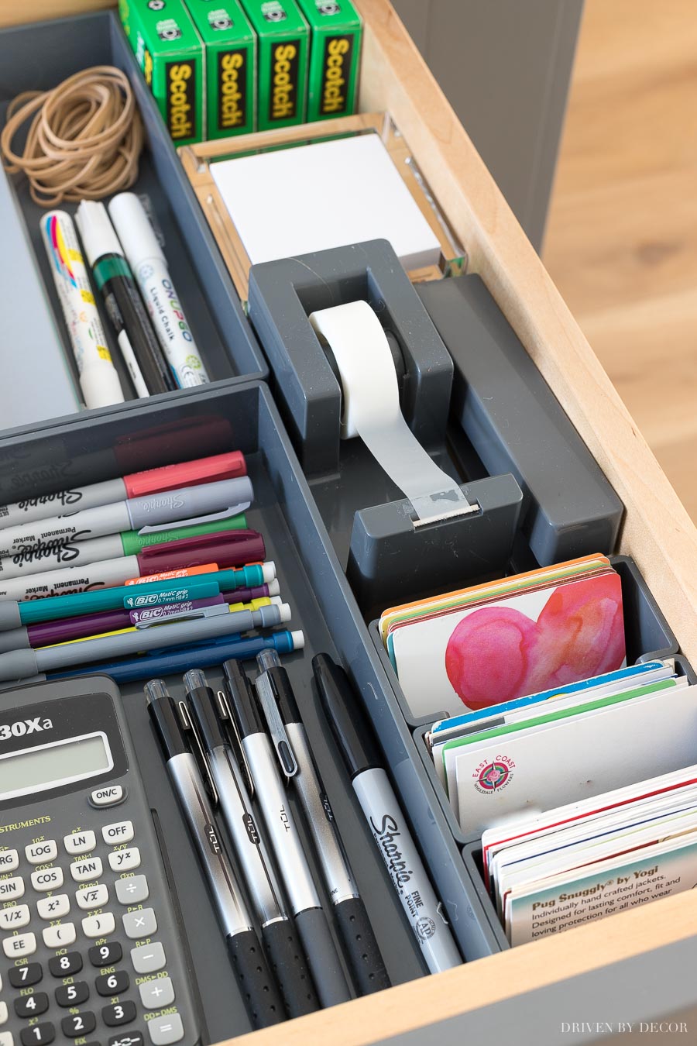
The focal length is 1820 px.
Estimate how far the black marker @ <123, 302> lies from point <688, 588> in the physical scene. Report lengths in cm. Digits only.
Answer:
31.2
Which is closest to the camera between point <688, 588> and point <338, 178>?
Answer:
point <688, 588>
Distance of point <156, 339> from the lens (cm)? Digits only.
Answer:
86.5
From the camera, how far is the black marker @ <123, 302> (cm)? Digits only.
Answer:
87.3
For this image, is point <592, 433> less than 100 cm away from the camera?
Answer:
Yes.
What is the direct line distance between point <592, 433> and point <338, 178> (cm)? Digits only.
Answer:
20.3
